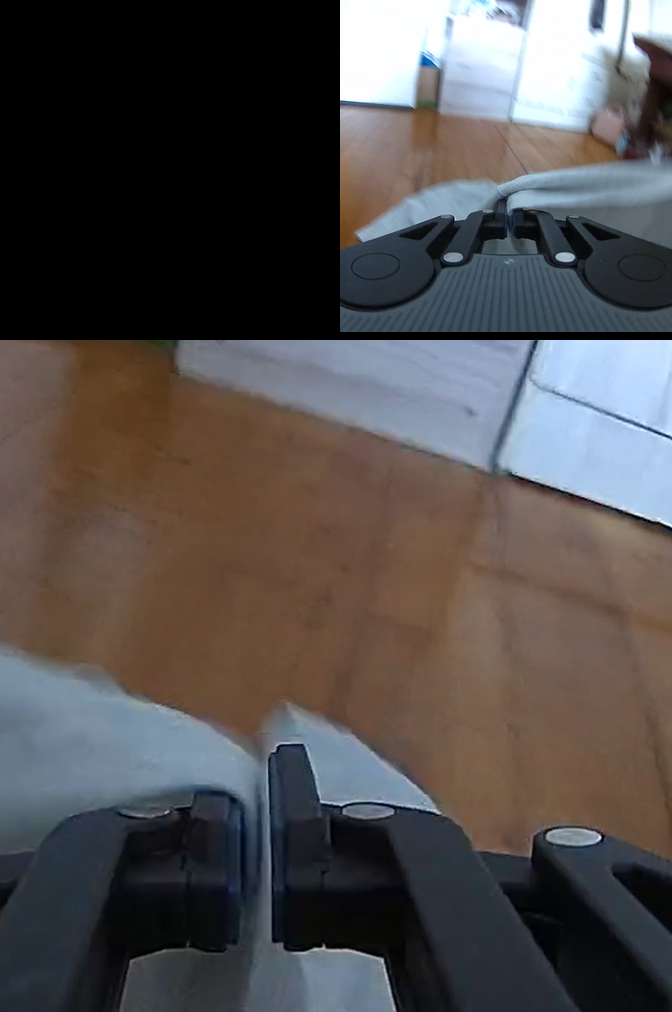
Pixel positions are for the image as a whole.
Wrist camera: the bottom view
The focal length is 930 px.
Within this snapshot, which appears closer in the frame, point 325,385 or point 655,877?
point 655,877

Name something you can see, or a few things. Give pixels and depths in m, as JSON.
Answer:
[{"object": "wooden floor", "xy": [45, 492], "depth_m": 0.819}]

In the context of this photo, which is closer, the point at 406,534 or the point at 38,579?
the point at 38,579

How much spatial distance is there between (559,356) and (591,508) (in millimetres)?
222

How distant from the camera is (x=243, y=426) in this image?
3.802 feet

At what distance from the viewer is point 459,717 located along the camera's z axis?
70.6 centimetres

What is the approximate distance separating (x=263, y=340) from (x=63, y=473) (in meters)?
0.517

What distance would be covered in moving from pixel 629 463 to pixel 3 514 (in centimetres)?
94.2

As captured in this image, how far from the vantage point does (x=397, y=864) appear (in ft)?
0.304

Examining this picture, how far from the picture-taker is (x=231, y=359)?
1290 mm

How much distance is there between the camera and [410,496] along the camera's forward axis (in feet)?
3.664

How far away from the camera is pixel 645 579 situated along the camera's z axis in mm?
1112

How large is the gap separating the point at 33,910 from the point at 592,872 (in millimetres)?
52

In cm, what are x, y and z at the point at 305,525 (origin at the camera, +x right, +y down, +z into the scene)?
(-2.9, -14.9, 93.2)

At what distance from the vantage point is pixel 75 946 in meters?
0.072

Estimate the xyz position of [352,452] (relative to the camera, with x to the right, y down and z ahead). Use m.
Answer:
(0.024, -0.290, 1.208)

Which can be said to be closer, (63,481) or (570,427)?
(63,481)

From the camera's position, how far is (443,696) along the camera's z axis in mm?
723
